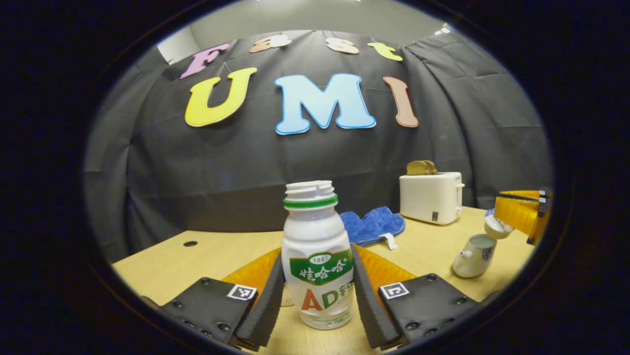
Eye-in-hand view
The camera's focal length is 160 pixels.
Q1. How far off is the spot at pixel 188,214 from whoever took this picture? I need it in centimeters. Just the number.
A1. 48.9

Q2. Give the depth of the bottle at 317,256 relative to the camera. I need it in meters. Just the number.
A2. 0.083

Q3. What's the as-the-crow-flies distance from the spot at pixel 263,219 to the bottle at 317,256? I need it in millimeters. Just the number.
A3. 477

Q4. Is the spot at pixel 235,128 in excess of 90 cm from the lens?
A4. no

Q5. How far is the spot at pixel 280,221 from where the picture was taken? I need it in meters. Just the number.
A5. 0.512

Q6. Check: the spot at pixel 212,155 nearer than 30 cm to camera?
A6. no

